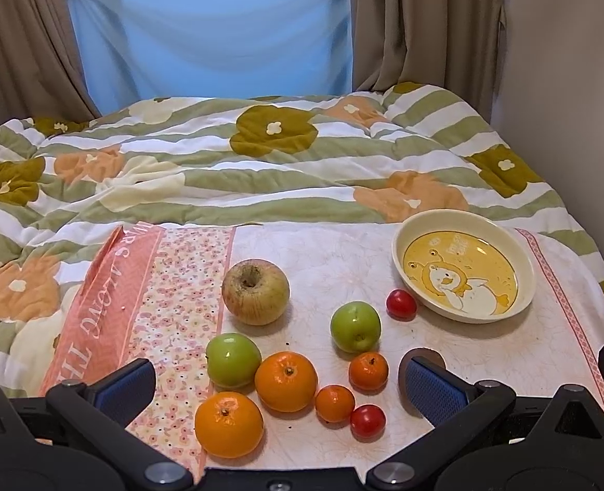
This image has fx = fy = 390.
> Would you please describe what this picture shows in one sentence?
Several fruits and a cream-rimmed dish with a yellow interior rest on a pale cloth spread over a bed with a flowered, striped cover, with black gripper parts visible along the lower edge.
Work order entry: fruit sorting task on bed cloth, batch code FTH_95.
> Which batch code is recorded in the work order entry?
The recorded batch code is FTH_95.
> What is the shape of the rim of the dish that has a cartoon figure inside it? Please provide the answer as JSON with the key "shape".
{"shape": "round"}
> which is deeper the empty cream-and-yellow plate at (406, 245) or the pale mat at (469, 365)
empty cream-and-yellow plate
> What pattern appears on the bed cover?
Stripes and large flowers
